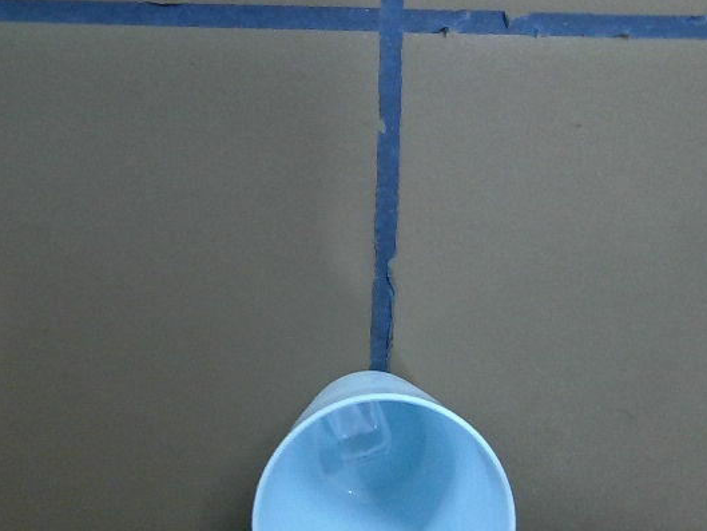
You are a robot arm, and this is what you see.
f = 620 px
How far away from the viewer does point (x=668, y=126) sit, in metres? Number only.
0.263
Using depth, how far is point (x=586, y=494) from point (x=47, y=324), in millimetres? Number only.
240
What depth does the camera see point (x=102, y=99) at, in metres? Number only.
0.256
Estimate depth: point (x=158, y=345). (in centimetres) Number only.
26.1
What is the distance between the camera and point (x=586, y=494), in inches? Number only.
10.6
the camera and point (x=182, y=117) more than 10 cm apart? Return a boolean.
True
